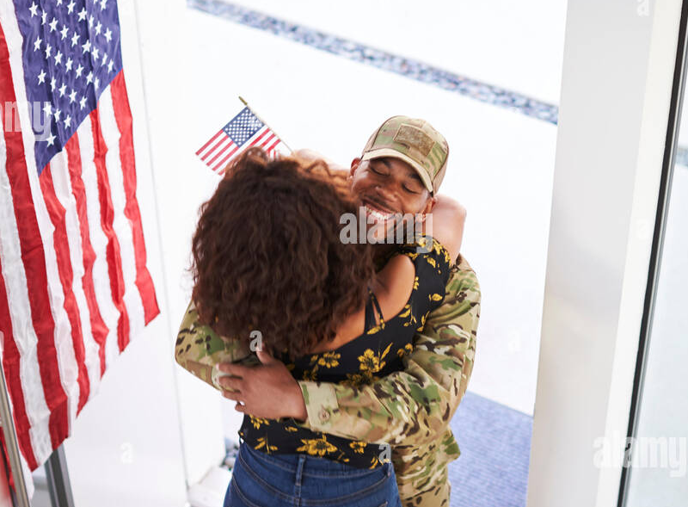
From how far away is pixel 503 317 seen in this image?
4954 mm

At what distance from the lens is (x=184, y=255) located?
136 inches

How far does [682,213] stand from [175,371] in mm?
1858

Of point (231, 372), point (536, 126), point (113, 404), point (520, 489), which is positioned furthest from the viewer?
point (536, 126)

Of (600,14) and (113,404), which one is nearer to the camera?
(600,14)

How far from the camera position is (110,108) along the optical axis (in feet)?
9.05

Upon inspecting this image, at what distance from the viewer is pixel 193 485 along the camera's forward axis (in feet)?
12.7

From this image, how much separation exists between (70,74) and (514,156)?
13.6ft

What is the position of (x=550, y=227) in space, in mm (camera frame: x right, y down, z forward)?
(512, -64, 2441)

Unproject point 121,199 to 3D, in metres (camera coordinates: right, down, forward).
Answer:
(-0.63, -0.15, 2.86)

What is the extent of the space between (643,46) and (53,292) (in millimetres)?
1531

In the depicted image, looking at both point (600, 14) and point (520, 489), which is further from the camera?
point (520, 489)

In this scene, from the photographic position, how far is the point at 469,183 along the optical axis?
5.90 meters

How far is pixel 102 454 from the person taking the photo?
10.1 feet

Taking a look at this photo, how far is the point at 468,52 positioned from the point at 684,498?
5137 millimetres

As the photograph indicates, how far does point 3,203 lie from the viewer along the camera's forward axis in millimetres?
2269

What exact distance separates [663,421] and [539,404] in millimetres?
380

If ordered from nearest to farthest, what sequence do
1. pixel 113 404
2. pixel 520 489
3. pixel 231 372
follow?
pixel 231 372, pixel 113 404, pixel 520 489

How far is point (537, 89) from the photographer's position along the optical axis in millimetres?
7144

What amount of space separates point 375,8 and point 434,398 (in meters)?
6.35

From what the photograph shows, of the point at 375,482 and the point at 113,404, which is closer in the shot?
the point at 375,482

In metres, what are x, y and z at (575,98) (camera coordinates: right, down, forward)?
(0.53, -0.36, 2.27)

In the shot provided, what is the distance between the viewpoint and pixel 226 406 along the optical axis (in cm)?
448
